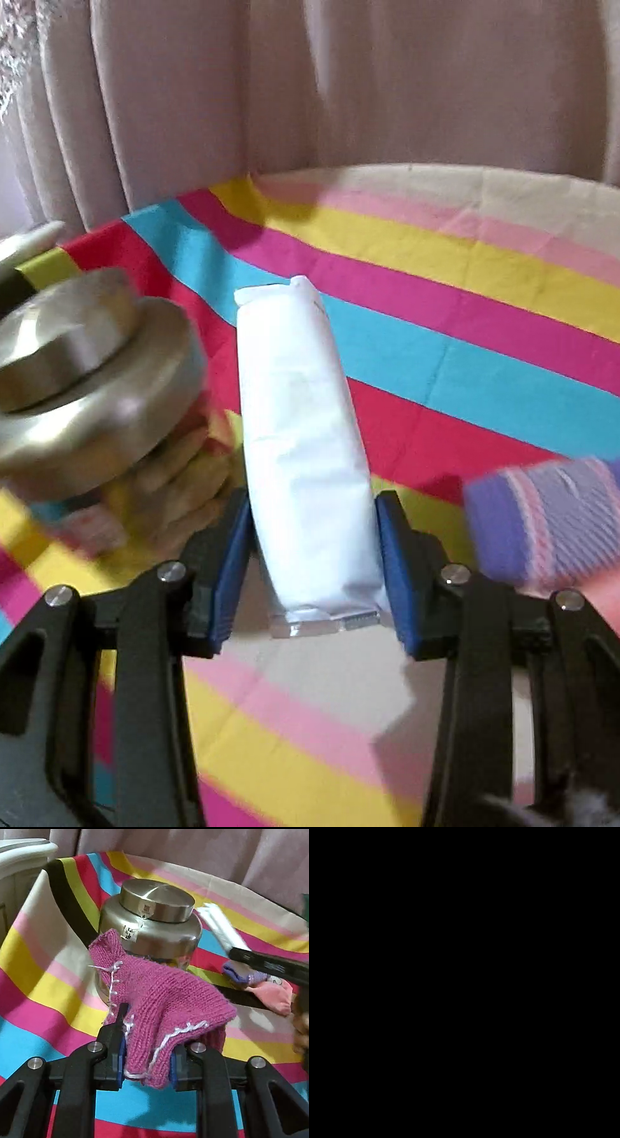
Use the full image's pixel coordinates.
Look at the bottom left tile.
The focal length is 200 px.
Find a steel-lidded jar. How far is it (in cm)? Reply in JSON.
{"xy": [154, 923], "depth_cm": 21.7}
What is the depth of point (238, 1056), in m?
0.252
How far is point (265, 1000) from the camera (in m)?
0.356
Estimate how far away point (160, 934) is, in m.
0.213
